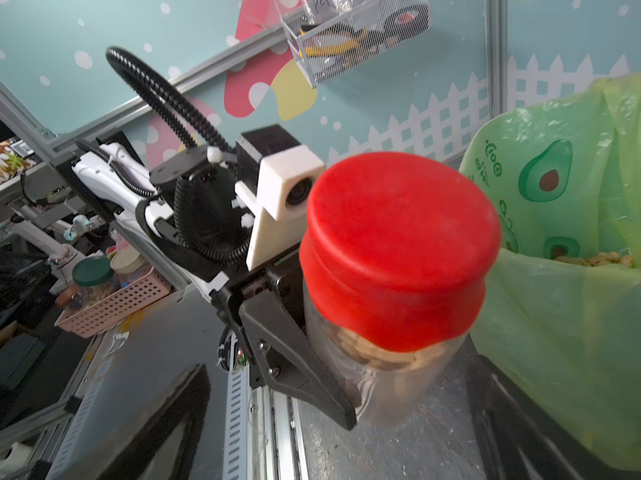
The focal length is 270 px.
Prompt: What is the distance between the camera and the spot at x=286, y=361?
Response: 17.7 centimetres

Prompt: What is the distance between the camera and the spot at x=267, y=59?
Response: 58.0 centimetres

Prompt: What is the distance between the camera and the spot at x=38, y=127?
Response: 55.3 centimetres

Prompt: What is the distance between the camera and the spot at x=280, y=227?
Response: 17.3 centimetres

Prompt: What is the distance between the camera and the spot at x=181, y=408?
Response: 8.4 centimetres

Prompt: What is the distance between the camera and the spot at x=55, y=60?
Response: 51.4 centimetres

